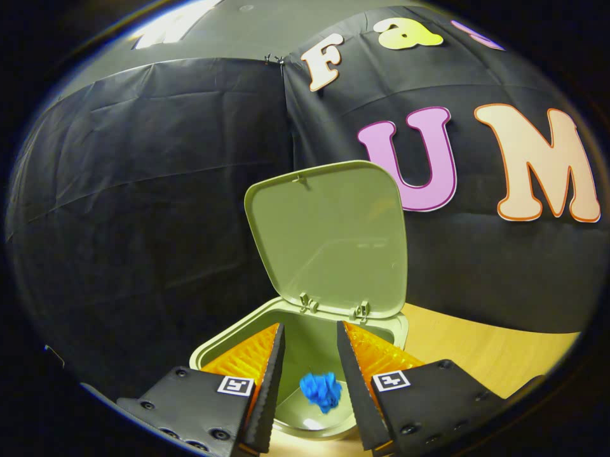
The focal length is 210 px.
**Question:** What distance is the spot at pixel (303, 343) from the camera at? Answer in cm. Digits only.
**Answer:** 27.4

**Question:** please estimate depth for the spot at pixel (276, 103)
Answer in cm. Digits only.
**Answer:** 76.5

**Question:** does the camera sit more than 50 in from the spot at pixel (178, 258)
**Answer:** Nope.

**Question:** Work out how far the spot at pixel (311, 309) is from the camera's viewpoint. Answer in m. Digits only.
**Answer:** 0.245

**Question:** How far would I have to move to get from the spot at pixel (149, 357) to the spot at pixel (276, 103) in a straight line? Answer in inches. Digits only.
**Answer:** 52.3

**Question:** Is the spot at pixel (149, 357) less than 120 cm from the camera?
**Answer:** Yep.

